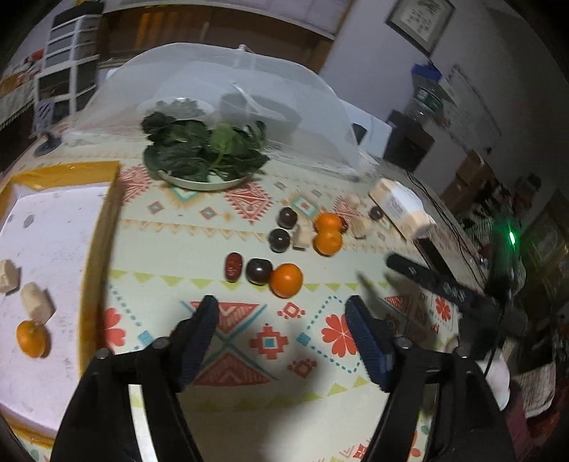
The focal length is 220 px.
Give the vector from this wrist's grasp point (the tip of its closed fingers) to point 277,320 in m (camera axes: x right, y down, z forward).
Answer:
(-0.005, 0.043, 0.076)

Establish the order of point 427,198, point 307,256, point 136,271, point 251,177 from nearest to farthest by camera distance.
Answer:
point 136,271 → point 307,256 → point 251,177 → point 427,198

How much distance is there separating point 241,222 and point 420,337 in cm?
30.1

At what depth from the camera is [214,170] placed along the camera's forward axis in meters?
0.311

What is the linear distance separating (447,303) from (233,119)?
54.8 centimetres

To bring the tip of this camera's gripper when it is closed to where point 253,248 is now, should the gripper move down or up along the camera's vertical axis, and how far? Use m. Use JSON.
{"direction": "up", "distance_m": 0.026}

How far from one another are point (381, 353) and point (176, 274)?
0.633 feet

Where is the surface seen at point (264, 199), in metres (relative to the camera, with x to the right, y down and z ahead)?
(-0.026, -0.061, 0.322)

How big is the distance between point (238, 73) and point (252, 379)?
538mm

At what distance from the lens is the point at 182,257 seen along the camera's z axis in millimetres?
213

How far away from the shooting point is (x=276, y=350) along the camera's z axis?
0.185 m

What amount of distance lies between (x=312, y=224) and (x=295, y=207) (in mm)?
39

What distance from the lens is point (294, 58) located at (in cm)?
106.2

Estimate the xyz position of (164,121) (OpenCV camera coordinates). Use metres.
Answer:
(-0.179, -0.182, 0.260)

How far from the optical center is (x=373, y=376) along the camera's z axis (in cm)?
7.1

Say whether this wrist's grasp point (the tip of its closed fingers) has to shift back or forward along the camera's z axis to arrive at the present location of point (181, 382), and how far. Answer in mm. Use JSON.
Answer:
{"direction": "back", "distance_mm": 71}

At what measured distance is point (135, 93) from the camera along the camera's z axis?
12.14 inches

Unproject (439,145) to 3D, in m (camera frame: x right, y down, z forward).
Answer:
(1.561, -0.948, 1.613)

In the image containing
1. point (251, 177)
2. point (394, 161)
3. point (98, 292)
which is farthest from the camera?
point (394, 161)

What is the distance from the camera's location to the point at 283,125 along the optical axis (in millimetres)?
381

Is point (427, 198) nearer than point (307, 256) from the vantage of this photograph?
No

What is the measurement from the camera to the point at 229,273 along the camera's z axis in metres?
0.208

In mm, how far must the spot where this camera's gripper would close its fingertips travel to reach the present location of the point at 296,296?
106

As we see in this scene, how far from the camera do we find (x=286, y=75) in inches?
15.09

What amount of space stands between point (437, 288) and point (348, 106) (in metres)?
0.952

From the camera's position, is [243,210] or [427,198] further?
[427,198]

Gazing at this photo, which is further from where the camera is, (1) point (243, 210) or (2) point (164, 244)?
(1) point (243, 210)
